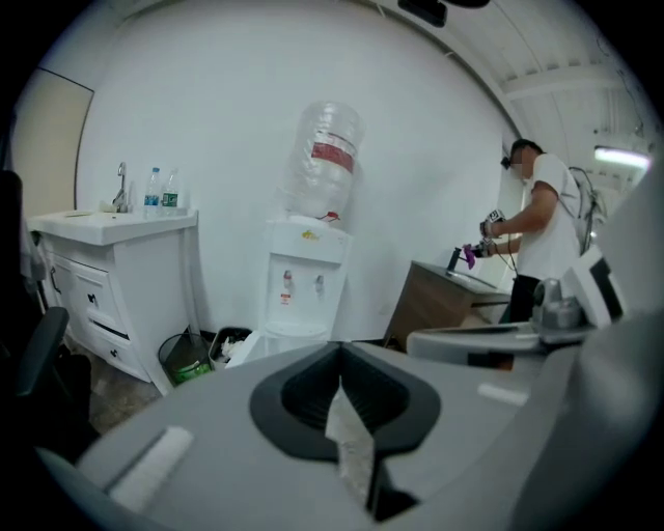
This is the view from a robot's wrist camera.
**Question:** Judging from the image, how far is the dispenser near x=302, y=279 from pixel x=404, y=259? Roughly is fine. Don't use digits.
**Answer:** six hundred seventy-one millimetres

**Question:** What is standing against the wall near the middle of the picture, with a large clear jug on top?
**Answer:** A white water dispenser

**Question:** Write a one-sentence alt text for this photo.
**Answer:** Fisheye view of a white-walled room with a sink cabinet on the left, a water cooler in the middle and a person in a white T-shirt holding equipment on the right.

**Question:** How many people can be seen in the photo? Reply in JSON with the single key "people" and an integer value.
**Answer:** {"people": 1}

